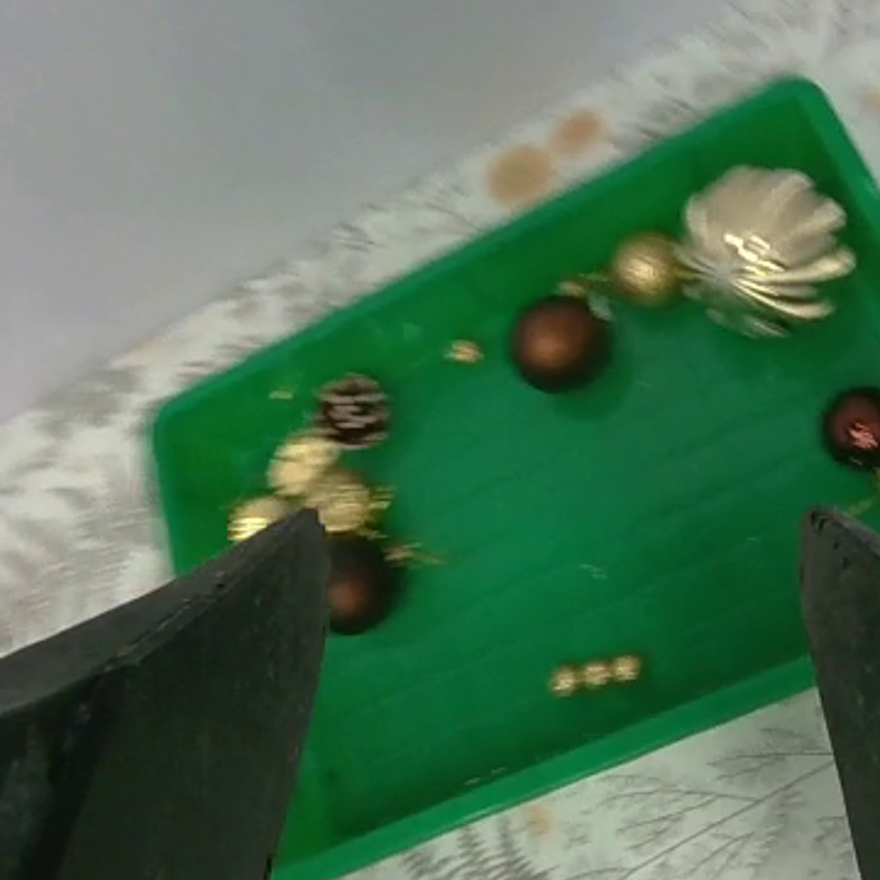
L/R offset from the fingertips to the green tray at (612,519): 23 mm to the right
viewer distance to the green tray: 456 mm
